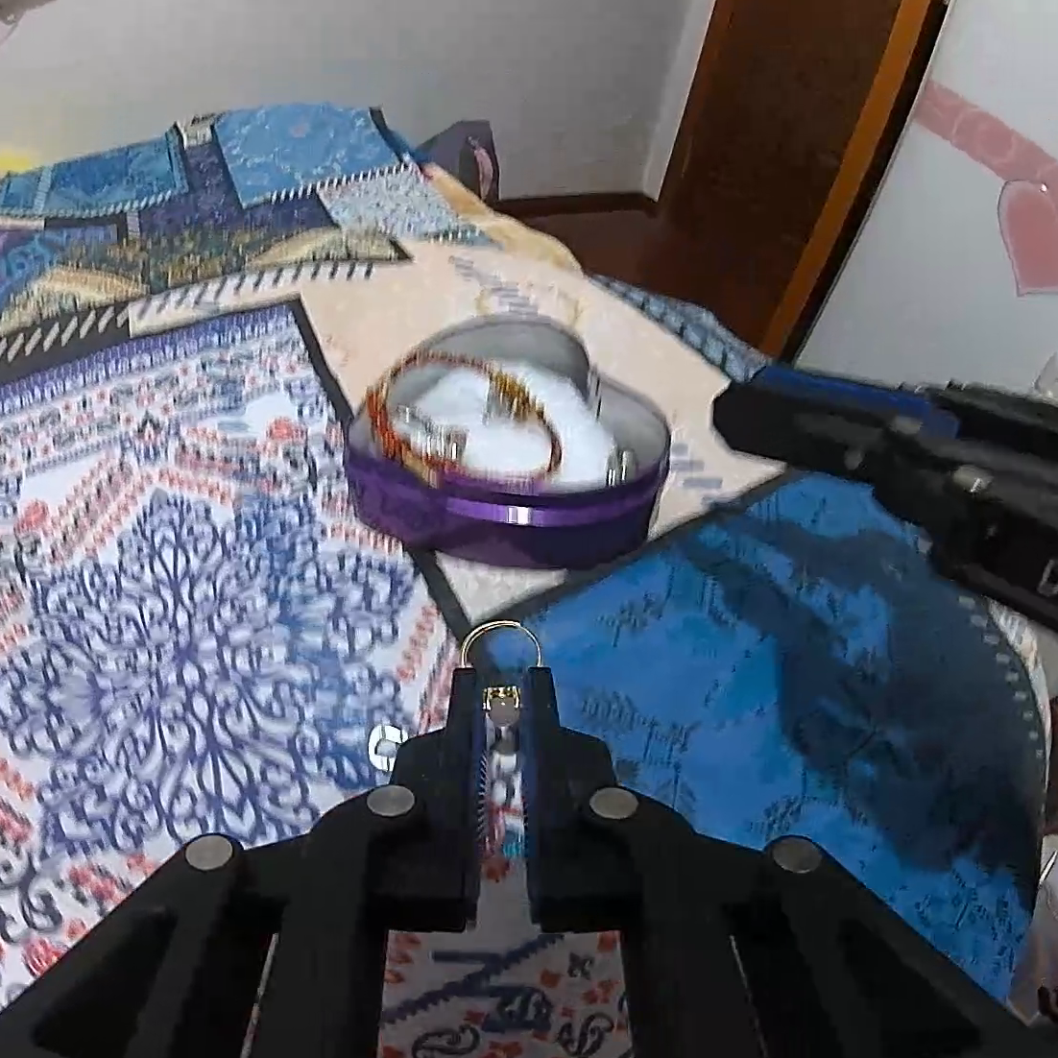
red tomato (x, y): not in the image
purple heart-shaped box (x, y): (506, 521)
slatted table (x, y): no slatted table in view
